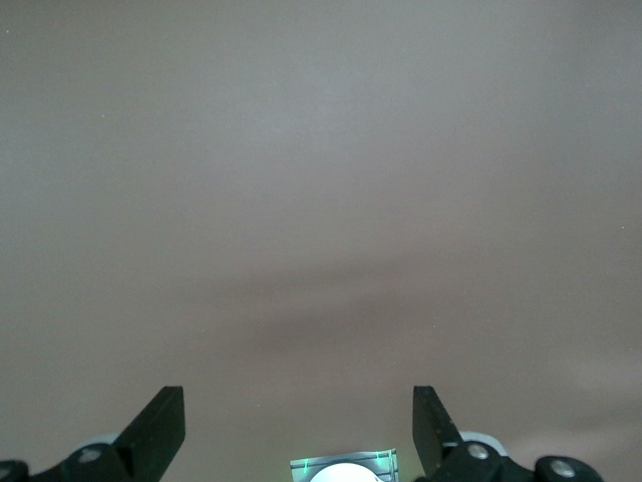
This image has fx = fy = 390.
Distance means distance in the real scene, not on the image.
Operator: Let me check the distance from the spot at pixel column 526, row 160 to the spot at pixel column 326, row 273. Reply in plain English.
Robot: It's about 14 in.
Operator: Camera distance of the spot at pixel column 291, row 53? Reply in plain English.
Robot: Estimated at 23 in.
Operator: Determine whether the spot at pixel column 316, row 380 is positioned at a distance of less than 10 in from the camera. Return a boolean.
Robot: false
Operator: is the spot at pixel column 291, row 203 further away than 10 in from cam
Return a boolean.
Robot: true
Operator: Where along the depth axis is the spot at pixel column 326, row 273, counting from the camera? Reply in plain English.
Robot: Estimated at 25 in.
